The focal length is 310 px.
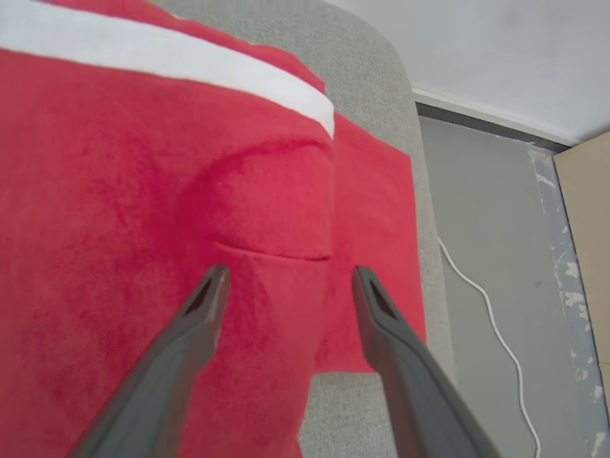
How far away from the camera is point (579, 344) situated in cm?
78.5

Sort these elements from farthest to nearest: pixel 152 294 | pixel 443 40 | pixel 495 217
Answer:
pixel 495 217 → pixel 443 40 → pixel 152 294

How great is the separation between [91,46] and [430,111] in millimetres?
791

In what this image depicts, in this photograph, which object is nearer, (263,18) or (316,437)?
(316,437)

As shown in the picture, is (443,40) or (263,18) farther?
(443,40)

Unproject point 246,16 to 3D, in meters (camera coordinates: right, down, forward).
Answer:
(-0.044, -0.160, 0.231)

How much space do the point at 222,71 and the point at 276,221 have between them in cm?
8.4

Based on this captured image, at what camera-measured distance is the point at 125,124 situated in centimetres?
14.2

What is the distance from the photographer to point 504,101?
0.757 m

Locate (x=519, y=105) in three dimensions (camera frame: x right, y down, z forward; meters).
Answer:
(0.526, -0.302, 0.773)

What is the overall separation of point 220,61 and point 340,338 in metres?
0.162

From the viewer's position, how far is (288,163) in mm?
163

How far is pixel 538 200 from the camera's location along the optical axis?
0.859 m

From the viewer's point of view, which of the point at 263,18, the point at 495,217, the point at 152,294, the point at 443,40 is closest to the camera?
the point at 152,294

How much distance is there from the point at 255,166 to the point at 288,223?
32mm

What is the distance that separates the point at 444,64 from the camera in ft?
2.076

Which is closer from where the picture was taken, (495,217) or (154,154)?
(154,154)

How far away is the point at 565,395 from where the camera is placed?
73.1 centimetres

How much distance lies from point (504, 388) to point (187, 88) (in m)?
0.822

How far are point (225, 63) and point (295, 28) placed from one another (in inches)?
4.91

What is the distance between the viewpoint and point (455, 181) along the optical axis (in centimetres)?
77.5

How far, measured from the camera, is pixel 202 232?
5.59 inches

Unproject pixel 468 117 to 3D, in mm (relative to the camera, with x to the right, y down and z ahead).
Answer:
(419, -285, 811)
